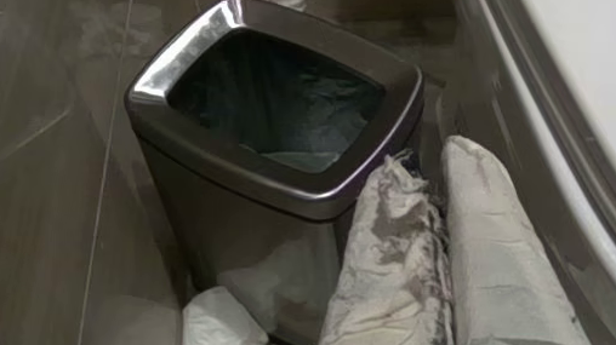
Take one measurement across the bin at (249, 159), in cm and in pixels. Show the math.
Actual size ≈ 27.5 cm
Edge pixels: (193, 277), (317, 18)
Apparent size = √((317 − 193)² + (277 − 18)²) = 287 px
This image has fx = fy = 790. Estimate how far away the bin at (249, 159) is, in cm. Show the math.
Depth = focal length × actual size / apparent size = 790 × 27.5 / 287 = 75.7 cm
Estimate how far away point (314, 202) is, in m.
0.566
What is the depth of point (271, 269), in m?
0.667
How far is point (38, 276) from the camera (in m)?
0.444
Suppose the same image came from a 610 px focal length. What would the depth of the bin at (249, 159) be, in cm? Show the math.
Depth = focal length × actual size / apparent size = 610 × 27.5 / 287 = 58.4 cm
